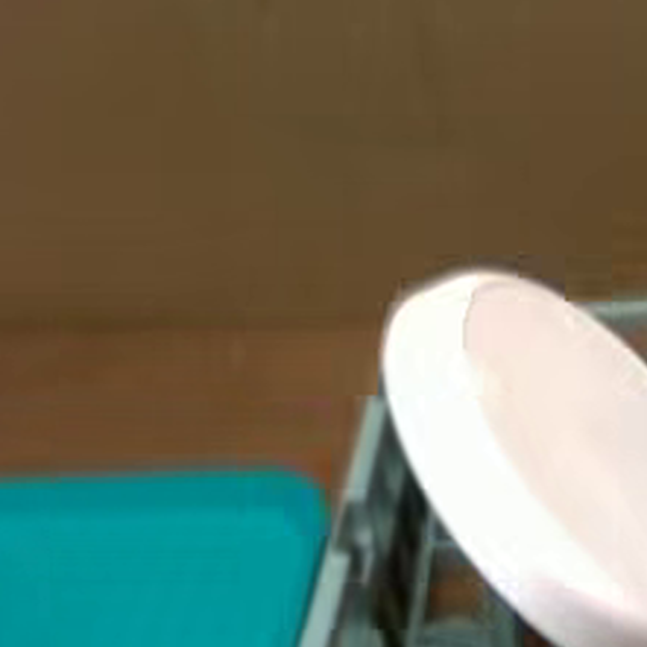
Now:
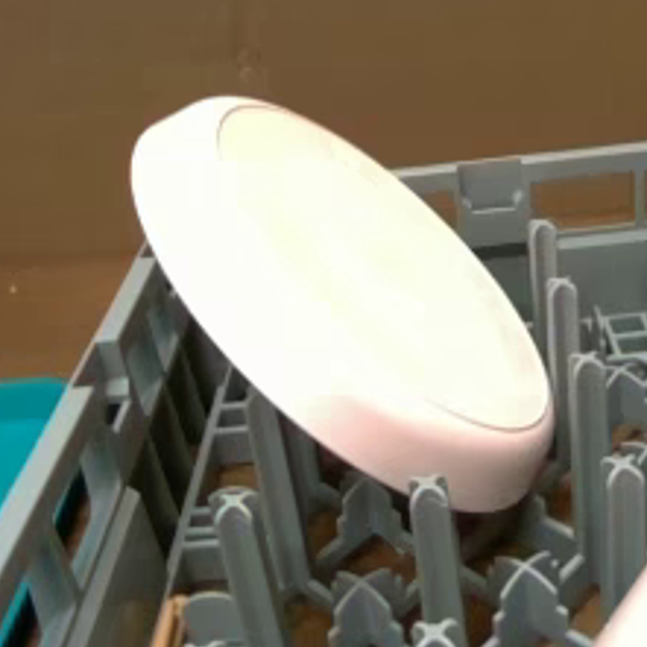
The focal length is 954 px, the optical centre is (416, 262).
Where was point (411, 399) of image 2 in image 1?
[634, 607]
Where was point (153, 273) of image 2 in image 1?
[386, 421]
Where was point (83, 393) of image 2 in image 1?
[342, 563]
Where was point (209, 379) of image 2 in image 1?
hidden
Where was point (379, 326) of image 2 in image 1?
[602, 524]
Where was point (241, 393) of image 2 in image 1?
hidden
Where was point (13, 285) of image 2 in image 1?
[234, 350]
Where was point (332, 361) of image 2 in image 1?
[567, 577]
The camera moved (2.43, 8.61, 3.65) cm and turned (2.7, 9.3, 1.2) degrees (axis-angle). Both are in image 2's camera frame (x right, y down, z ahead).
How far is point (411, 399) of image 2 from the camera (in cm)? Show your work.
Match in image 1: (634, 607)
Lens distortion: small
Corrected for the turn = (634, 607) rotated by (-2.7, -9.3, -1.2) degrees = (486, 647)
Disparity in y = 647 - 399 = 248 px
Pixels from centre = 647 - 262 = 385 px
Depth = (focal length × move down - pixels from centre × move ahead) / disparity = (954 × 8.61 - 385 × 3.65) / 248 = (8213.94 - 1405.25) / 248 = 6808.69 / 248 = 27.5 cm
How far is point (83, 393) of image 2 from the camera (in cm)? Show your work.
Match in image 1: (342, 563)
Lens distortion: small
Corrected for the turn = (342, 563) rotated by (-2.7, -9.3, -1.2) degrees = (187, 625)
Disparity in y = 625 - 393 = 232 px
Pixels from centre = 625 - 262 = 363 px
Depth = (focal length × move down - pixels from centre × move ahead) / disparity = (954 × 8.61 - 363 × 3.65) / 232 = (8213.94 - 1324.95) / 232 = 6888.99 / 232 = 29.7 cm
